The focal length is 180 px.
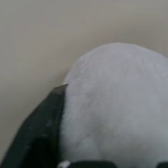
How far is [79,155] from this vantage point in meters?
0.067

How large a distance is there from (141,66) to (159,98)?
0.016 m

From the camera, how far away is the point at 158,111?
0.211 ft

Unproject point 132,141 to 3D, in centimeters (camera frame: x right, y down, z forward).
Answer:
(1.7, 2.0, 6.2)

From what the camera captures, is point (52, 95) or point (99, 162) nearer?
point (99, 162)

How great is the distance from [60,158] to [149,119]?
0.036m

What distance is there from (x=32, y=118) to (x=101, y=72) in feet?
0.108

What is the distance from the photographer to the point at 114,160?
6.3 cm

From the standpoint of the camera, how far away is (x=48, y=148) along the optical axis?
0.216 feet

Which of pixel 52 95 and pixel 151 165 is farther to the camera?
pixel 52 95

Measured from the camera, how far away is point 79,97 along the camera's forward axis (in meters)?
0.076

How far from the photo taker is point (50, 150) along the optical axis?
0.067m

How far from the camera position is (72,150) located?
6.9 cm

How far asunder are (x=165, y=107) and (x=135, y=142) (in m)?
0.017

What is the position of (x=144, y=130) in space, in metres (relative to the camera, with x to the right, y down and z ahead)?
(0.021, 0.016, 0.063)

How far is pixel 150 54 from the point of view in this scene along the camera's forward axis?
0.081 m

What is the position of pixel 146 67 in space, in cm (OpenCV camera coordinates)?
(2.7, -0.7, 7.4)

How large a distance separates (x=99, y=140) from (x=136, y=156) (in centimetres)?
1.4

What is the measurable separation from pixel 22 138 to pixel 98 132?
1.03 inches

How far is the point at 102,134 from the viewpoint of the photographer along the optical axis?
0.066 m
